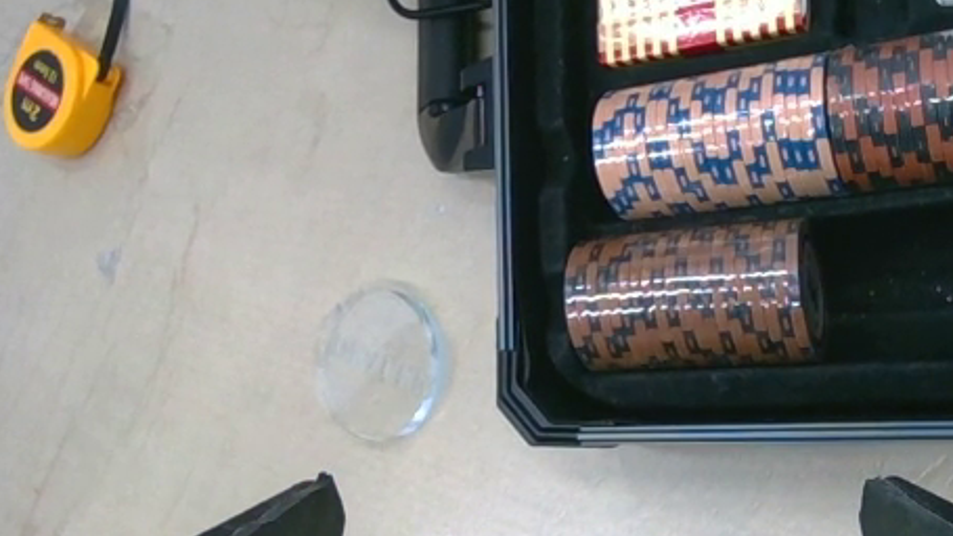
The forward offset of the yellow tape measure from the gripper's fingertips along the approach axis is two hundred eighty-six millimetres.
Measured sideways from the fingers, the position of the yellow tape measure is two hundred forty-nine millimetres left.
